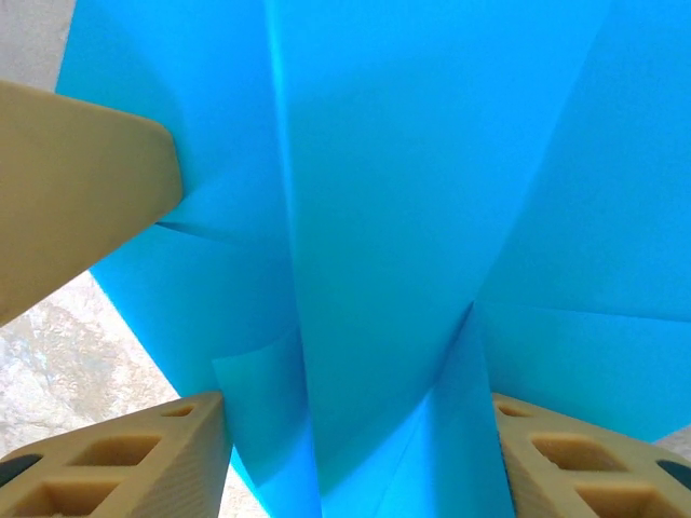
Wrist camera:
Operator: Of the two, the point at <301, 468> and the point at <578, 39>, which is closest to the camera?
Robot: The point at <578, 39>.
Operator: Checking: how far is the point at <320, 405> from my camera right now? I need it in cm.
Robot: About 9.2 cm.
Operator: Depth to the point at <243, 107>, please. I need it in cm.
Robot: About 7.8 cm.
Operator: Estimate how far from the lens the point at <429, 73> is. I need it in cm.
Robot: About 6.8 cm.
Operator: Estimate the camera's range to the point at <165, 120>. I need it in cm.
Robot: About 8.1 cm.
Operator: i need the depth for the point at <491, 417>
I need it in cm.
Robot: About 7.4 cm.
